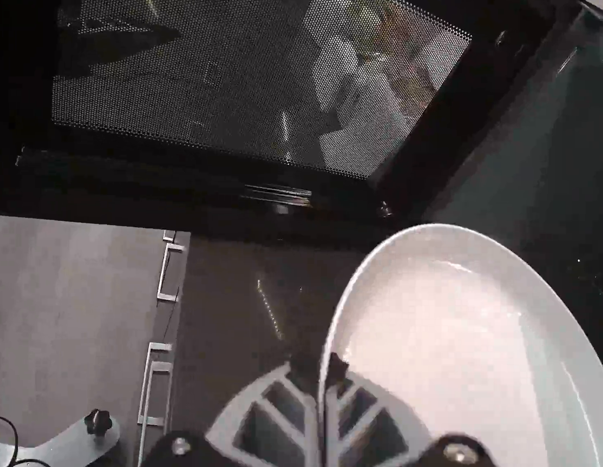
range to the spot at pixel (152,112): 11.1 in.
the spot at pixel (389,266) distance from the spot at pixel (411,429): 3.9 in.
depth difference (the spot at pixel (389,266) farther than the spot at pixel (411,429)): 3.7 in.
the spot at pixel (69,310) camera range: 43.5 in.
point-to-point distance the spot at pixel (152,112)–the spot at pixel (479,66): 9.9 in.
